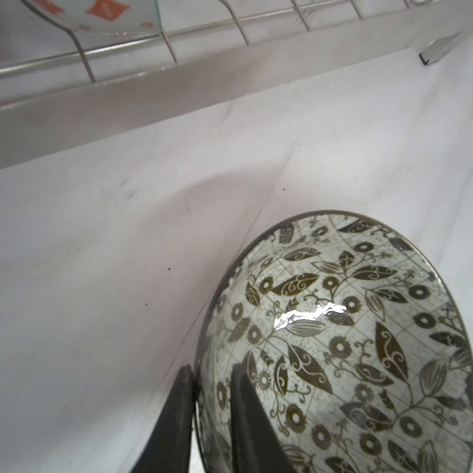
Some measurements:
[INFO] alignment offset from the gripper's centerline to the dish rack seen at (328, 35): Right by 5.1 cm; up by 10.6 cm
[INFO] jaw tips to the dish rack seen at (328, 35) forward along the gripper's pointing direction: 7.3 cm
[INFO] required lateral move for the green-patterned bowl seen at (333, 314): Right
